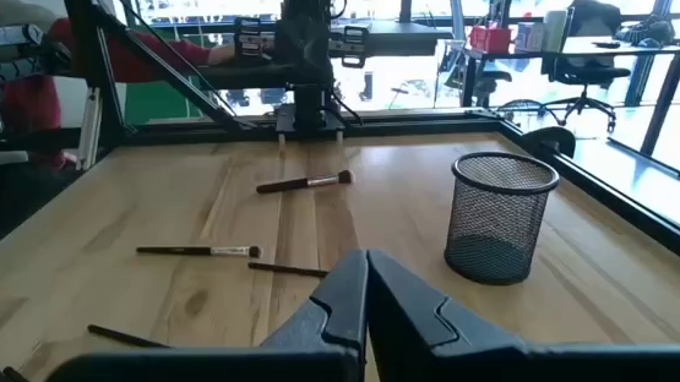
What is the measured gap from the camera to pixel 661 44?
2.49m

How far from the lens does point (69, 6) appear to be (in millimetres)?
612

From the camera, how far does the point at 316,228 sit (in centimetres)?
45.9

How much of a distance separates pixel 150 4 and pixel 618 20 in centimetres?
391.4

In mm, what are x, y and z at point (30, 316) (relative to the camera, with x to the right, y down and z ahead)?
(-264, 107, 330)

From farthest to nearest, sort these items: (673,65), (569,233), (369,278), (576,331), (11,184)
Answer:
(673,65) > (11,184) > (569,233) > (576,331) > (369,278)

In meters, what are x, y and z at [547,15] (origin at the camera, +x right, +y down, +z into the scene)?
(1.186, -1.008, 2.306)

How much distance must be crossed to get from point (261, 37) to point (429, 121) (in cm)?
37.8

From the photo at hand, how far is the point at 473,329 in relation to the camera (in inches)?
2.51

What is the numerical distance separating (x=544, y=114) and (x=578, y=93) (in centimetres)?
40.5

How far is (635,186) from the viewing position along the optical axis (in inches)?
100.66

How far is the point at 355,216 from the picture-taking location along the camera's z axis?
0.48 m

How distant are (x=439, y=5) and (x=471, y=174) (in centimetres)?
351.5

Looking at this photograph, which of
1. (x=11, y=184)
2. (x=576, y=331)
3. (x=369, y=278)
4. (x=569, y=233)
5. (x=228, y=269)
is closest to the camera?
(x=369, y=278)

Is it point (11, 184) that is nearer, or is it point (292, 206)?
point (292, 206)

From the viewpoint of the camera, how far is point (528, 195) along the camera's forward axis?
32.2cm

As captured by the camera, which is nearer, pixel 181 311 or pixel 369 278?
pixel 369 278

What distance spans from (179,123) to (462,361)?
82.7 centimetres

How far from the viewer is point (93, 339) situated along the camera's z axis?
30.7 centimetres

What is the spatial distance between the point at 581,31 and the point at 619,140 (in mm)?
955

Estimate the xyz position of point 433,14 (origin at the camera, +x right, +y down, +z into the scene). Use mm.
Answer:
(801, -1525, 3464)

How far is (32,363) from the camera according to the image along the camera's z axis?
0.29 m
